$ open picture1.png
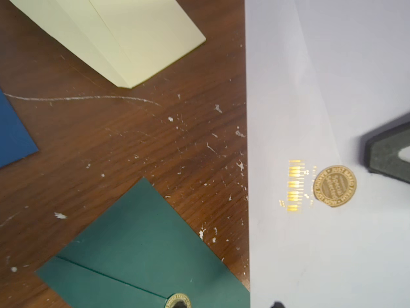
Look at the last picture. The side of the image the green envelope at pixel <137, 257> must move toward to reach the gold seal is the right.
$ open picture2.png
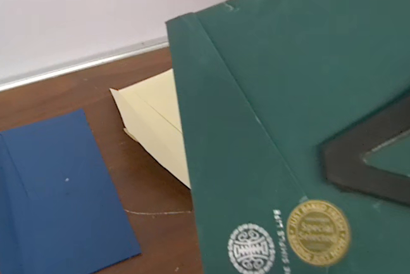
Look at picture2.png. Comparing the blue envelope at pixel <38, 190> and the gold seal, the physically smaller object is the gold seal.
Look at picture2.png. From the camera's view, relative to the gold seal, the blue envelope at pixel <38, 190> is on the left.
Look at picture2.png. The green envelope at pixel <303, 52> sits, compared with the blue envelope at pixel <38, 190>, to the right in the photo.
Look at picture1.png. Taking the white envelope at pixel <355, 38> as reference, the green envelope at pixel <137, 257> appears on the left side in the photo.
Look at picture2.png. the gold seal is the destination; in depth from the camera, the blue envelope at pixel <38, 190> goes closer
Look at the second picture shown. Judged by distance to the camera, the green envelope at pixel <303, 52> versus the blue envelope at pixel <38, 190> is closer.
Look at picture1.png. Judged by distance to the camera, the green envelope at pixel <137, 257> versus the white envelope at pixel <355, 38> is farther.
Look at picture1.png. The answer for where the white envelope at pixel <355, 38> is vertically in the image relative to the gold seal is up.
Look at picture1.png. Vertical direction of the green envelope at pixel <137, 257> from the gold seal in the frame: down
